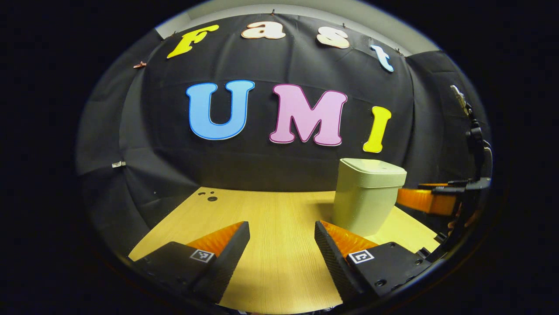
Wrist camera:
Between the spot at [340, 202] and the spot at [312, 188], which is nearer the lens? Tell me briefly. The spot at [340, 202] is nearer the lens.
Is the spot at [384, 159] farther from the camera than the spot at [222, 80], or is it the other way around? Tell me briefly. The spot at [384, 159] is further away.
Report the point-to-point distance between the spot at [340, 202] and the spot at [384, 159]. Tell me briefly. That's roughly 0.511m.
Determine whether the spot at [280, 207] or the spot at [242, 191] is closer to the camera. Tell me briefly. The nearer one is the spot at [280, 207].
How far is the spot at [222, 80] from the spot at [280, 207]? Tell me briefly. Best guess: 0.730m.
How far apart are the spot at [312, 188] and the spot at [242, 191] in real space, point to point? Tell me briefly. The distance is about 0.399m.
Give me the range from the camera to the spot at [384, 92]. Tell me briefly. Around 0.529m.
